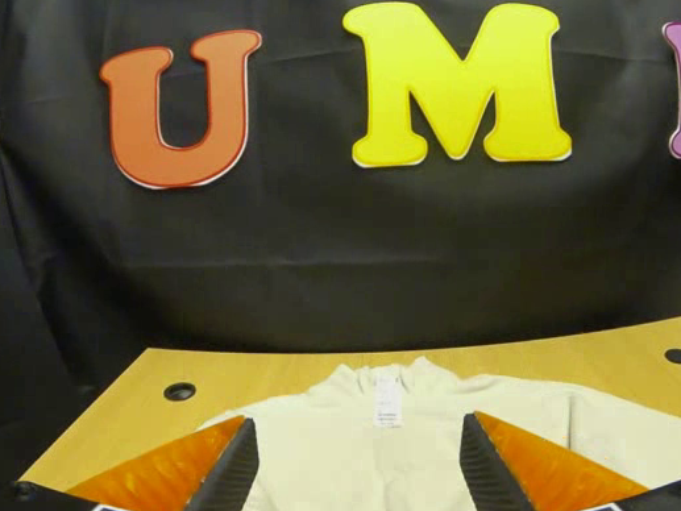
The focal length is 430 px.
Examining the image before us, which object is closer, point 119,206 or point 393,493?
point 393,493

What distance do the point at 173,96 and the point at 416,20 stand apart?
42.8 cm

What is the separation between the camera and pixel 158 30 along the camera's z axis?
0.61m

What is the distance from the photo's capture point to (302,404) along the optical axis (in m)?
0.52

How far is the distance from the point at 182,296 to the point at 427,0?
711 mm

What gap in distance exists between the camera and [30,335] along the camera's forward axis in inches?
27.19

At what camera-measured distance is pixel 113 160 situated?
664 mm

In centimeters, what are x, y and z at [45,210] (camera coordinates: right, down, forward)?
(-58.8, -9.7, 68.3)

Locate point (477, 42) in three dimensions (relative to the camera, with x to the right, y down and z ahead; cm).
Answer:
(21.0, -38.1, 55.9)

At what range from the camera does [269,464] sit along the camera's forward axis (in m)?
0.40

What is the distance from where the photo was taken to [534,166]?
0.60m

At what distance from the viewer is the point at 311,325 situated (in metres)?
0.72

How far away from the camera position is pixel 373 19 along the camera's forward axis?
1.846 feet

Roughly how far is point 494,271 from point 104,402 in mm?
663

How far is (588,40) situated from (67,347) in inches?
48.15

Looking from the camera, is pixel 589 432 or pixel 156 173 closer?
pixel 589 432

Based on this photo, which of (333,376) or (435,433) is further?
(333,376)

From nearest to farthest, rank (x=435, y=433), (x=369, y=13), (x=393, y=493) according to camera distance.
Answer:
(x=393, y=493) < (x=435, y=433) < (x=369, y=13)

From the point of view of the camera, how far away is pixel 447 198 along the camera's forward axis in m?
0.63

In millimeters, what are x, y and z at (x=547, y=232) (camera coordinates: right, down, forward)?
(339, -42, 633)

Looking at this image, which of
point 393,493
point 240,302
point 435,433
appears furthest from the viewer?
point 240,302

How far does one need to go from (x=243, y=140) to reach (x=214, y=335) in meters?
0.40

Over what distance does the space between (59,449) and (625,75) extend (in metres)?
1.06
